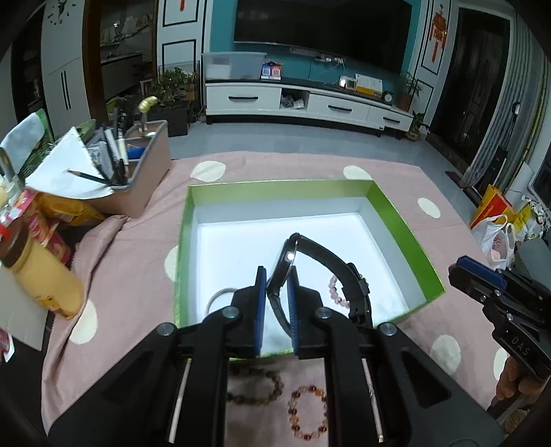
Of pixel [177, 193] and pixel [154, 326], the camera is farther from pixel [177, 193].
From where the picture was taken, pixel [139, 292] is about 8.4 in away.
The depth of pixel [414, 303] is 8.7 in.
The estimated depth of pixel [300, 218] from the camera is 13.0 in.
